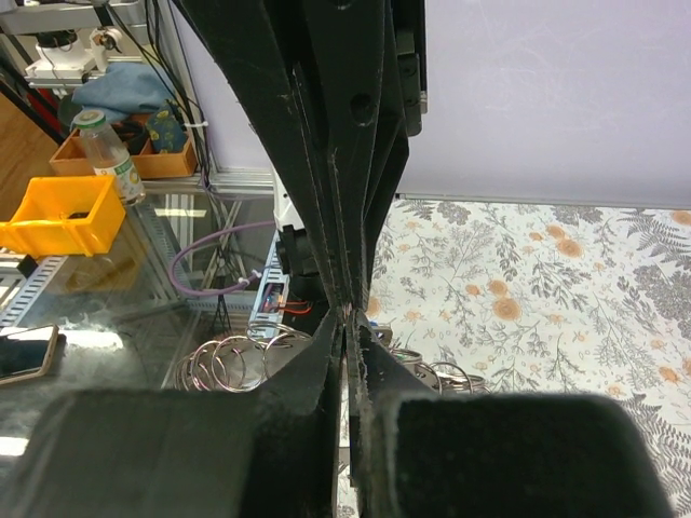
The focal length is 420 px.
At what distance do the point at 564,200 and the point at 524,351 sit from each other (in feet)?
1.313

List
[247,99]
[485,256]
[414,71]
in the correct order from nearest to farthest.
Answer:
[247,99], [414,71], [485,256]

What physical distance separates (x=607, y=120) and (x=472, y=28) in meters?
0.290

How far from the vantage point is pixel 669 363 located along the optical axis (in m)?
0.543

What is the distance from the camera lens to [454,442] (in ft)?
0.104

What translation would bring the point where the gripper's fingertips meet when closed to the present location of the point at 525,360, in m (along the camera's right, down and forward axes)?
(0.230, 0.108, 0.400)

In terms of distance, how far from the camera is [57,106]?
1.476 metres

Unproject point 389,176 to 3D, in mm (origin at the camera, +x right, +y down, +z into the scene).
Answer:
(17, -38, 185)

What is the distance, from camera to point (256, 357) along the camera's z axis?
1.830 ft

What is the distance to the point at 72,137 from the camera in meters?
0.845

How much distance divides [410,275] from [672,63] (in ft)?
1.692

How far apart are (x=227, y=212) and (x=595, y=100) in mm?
660

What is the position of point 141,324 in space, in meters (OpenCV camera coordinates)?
(-0.296, 0.086, 0.600)

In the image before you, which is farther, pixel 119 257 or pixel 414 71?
pixel 119 257

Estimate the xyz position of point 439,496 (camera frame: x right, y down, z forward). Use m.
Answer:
(0.006, 0.016, 0.029)

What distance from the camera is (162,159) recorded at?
2.629 ft

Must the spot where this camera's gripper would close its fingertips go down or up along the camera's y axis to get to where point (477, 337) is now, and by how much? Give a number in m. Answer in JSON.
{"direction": "down", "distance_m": 0.082}

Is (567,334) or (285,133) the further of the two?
(567,334)

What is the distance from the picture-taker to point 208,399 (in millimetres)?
34

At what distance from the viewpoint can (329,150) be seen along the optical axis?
0.405 feet

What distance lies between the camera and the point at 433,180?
0.835m

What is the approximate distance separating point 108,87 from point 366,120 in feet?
3.261

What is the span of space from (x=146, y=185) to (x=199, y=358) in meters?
0.434

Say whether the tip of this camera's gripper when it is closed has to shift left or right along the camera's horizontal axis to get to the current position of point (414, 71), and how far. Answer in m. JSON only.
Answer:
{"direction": "right", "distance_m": 0.024}

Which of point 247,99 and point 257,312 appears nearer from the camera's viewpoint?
point 247,99

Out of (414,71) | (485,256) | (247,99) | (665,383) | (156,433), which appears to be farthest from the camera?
(485,256)

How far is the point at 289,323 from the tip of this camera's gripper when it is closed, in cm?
45.5
